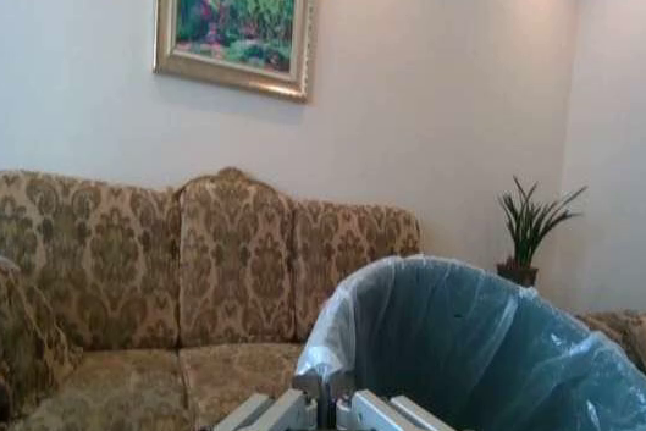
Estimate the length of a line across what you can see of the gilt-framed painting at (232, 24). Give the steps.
Actual size ≈ 80.5 cm
Edge pixels: (155, 22), (311, 28)
Size in pixels = √((311 - 155)² + (28 - 22)²) = 156 px
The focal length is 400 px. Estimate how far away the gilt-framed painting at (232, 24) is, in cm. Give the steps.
Depth = focal length · actual size / size in pixels = 400 · 80.5 / 156 = 206.4 cm
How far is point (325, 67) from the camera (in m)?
2.26
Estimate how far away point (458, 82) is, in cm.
264.6
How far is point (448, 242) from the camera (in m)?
2.71
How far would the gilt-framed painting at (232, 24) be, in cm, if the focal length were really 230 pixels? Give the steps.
Depth = focal length · actual size / size in pixels = 230 · 80.5 / 156 = 118.7 cm
